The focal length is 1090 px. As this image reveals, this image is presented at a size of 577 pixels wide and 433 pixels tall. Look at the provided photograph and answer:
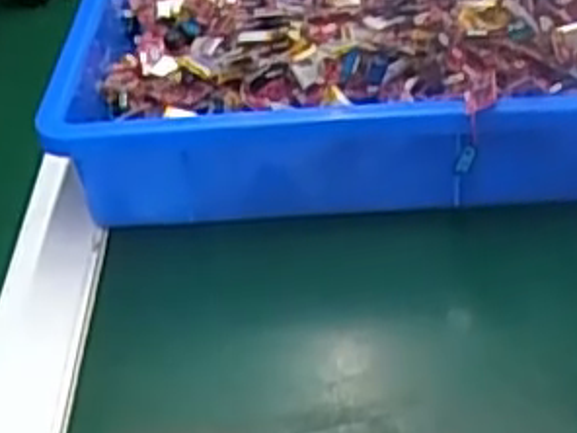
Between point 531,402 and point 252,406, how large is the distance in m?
0.109

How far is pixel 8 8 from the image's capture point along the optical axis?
75.0 centimetres

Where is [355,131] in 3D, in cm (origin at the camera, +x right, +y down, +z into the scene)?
(3.0, -3.7, 47.9)

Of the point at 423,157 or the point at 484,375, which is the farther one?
the point at 423,157

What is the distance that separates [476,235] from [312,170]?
8.5 cm

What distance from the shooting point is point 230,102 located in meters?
0.514

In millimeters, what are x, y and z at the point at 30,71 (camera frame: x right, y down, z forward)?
(-170, -97, 747)

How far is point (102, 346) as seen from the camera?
0.470m

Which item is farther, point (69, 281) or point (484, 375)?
point (69, 281)

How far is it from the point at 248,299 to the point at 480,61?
0.163 meters

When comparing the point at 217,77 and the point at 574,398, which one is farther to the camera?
the point at 217,77

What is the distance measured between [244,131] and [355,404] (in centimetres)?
13.0

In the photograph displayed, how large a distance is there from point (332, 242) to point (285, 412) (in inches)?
4.49

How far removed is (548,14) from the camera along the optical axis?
59.7cm

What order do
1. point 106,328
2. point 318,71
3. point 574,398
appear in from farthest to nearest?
point 318,71
point 106,328
point 574,398

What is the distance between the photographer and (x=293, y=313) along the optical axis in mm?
481

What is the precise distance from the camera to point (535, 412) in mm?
415

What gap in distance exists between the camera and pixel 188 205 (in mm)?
514

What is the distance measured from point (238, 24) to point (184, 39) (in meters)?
0.041

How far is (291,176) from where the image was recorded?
1.627ft

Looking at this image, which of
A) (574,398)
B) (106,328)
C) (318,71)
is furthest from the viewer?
(318,71)

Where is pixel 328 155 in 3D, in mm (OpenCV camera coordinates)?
(18, -28, 488)

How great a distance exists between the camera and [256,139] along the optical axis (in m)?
0.479
